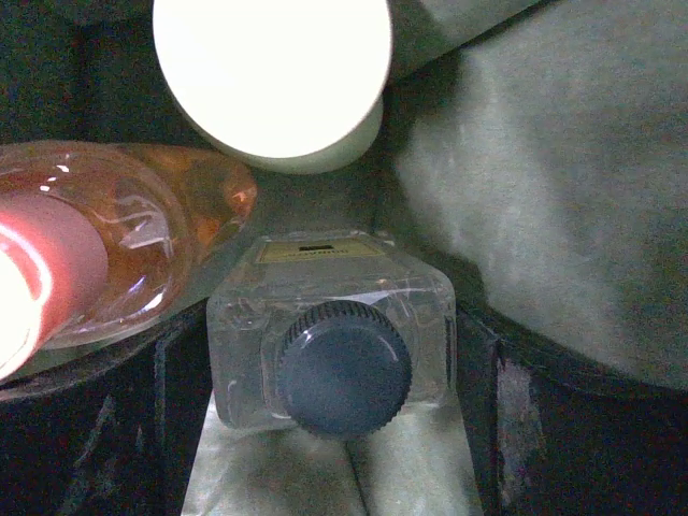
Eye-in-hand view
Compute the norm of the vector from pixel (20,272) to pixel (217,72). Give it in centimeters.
Close to 5.1cm.
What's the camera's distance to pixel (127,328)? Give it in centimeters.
About 11.3cm.
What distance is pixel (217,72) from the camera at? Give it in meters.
Estimated at 0.085m.
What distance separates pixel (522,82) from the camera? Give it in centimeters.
Estimated at 12.2cm.
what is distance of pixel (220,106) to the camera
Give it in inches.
Roughly 3.4in.
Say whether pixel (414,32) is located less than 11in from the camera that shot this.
yes
